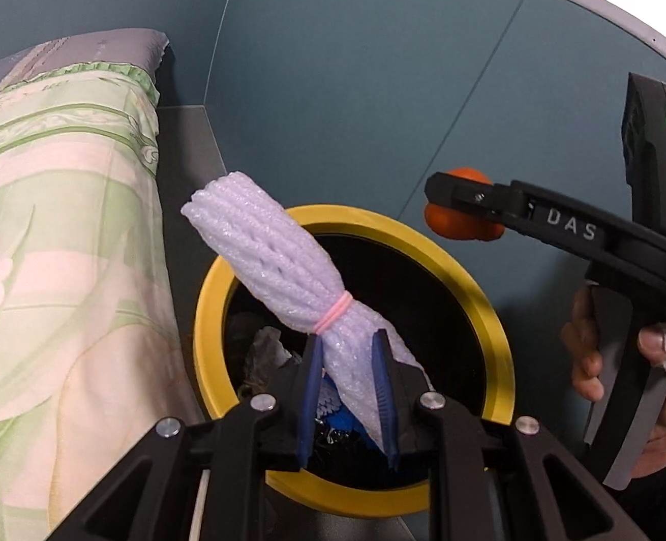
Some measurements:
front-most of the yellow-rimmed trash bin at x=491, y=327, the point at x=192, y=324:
the yellow-rimmed trash bin at x=491, y=327
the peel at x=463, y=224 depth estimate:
16.7 centimetres
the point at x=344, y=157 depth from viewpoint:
51.7 centimetres
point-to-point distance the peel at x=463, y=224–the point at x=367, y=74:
38.7 centimetres
